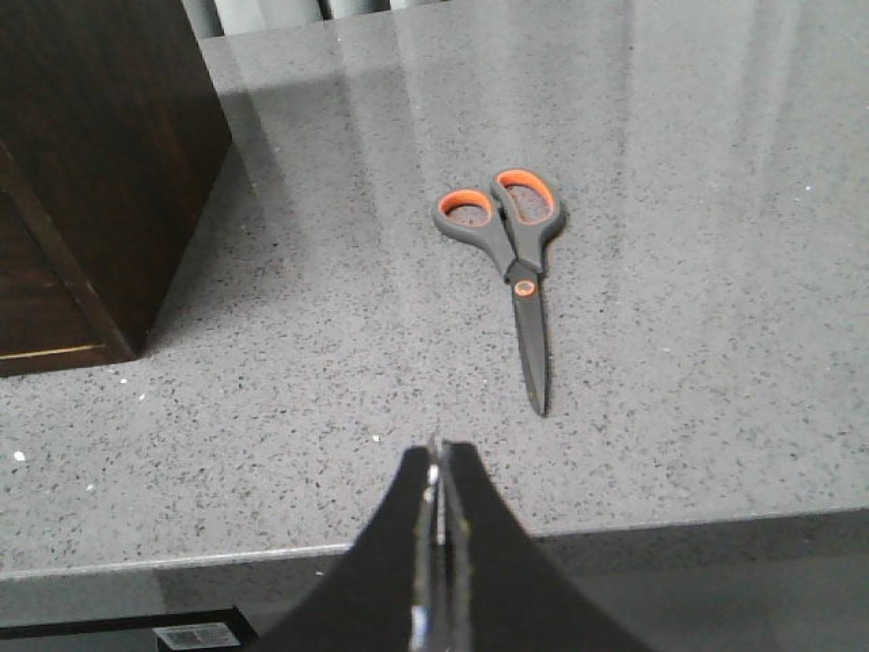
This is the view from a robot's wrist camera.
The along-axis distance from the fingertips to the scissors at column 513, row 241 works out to 282 millimeters.
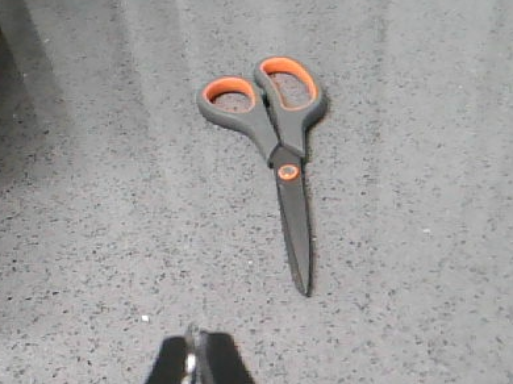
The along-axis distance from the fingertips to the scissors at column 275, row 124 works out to 285 millimeters.
